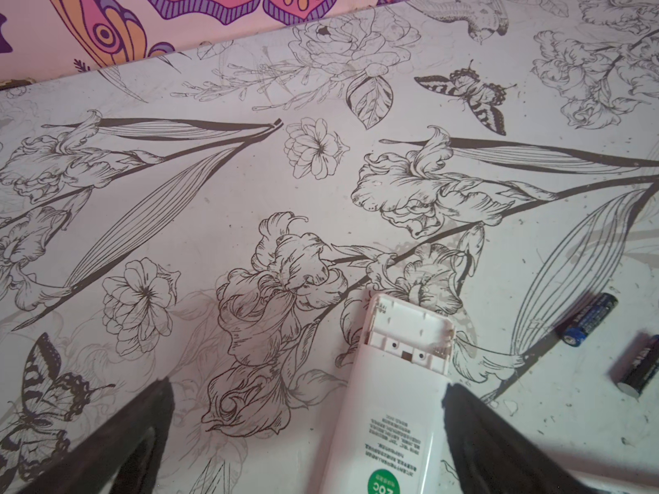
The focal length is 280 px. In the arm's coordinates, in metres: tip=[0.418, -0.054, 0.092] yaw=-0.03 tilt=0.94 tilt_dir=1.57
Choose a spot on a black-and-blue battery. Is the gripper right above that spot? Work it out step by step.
Black-and-blue battery: at (599, 307)
Where the gripper would land: (308, 399)
Offset right in the picture ≈ 0.185 m
Offset up in the picture ≈ 0.046 m
Picture right, in the arm's axes = (cos(yaw), sin(yaw)) = (cos(-0.03), sin(-0.03)) = (1.000, -0.030)
Picture up, in the arm's axes = (-sin(yaw), cos(yaw)) = (0.030, 1.000)
Move = offset right × picture right + offset up × picture up = 0.185 × (1.000, -0.030) + 0.046 × (0.030, 1.000) = (0.186, 0.040) m
Target = tip + move = (0.418, -0.054) + (0.186, 0.040) = (0.604, -0.014) m
Length of the move = √(0.186² + 0.040²) = 0.190 m
Lined up (within 0.02 m)? 0.190 ≥ 0.02, so no
